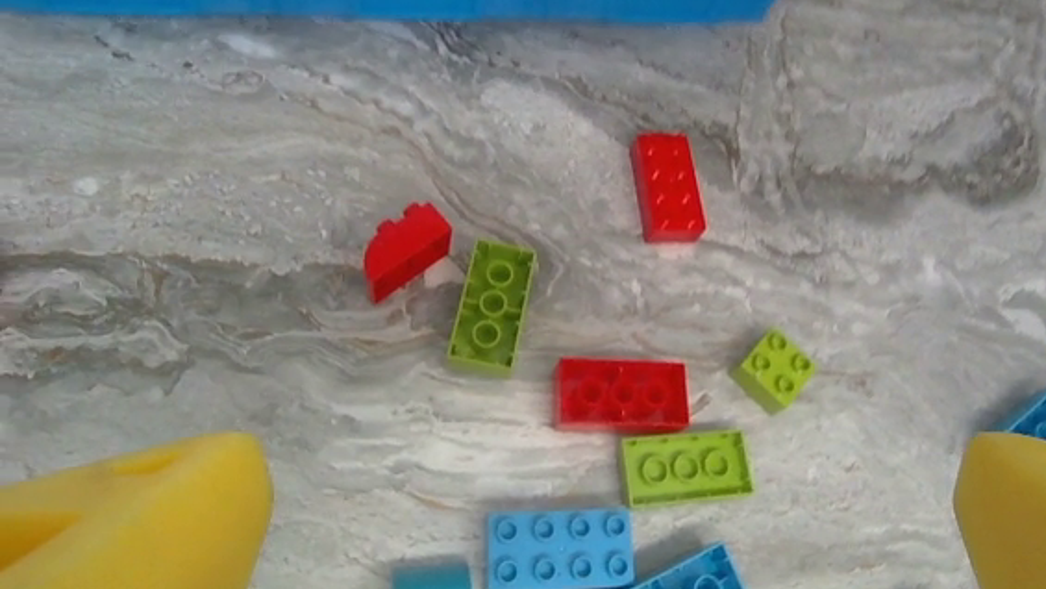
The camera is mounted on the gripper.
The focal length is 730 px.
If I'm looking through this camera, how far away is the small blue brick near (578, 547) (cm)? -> about 31.5 cm
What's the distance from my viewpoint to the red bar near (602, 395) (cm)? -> about 35.0 cm
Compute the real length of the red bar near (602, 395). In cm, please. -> about 6.5 cm
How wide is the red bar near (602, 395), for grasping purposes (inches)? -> about 1.3 in
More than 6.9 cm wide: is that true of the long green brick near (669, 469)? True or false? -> false
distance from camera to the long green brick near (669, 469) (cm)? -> about 34.9 cm
